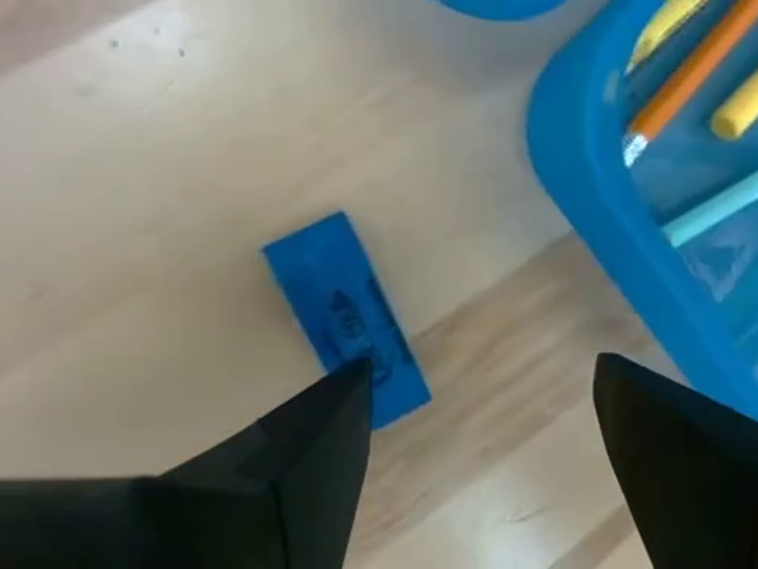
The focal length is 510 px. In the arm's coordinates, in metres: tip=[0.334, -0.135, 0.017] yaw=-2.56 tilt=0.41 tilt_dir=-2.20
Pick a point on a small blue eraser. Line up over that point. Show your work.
Small blue eraser: at (340, 323)
Spot straight below the gripper: (435, 341)
Gap right in the image ≈ -0.026 m
Gap up in the image ≈ 0.008 m
Image right, in the arm's axes = (cos(yaw), sin(yaw)) = (cos(-2.56), sin(-2.56)) = (-0.836, -0.549)
Image up, in the arm's axes = (-sin(yaw), cos(yaw)) = (0.549, -0.836)
Move = gap right * image right + gap up * image up = -0.026 * (-0.836, -0.549) + 0.008 * (0.549, -0.836) = (0.026, 0.008) m
New position = tip + move = (0.334, -0.135) + (0.026, 0.008) = (0.360, -0.127) m
Length of the move = sqrt(0.026^2 + 0.008^2) = 0.027 m
Lined up already (within 0.02 m)? 0.027 >= 0.02, so no
